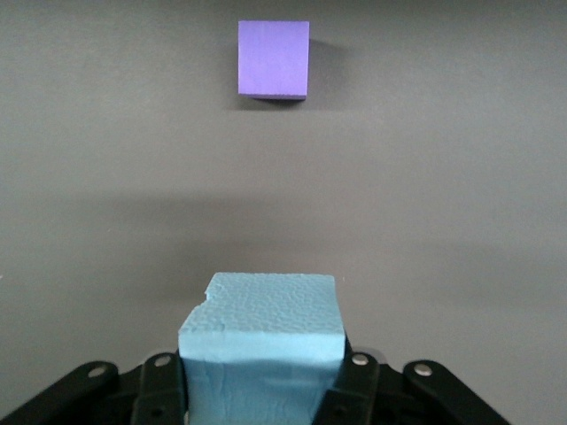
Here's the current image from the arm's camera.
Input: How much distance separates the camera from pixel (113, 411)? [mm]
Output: about 103 millimetres
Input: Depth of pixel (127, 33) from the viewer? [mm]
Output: about 349 millimetres
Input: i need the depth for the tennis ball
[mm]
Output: no tennis ball in this image
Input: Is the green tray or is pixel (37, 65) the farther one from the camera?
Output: no green tray visible
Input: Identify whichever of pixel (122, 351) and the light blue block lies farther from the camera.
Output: pixel (122, 351)
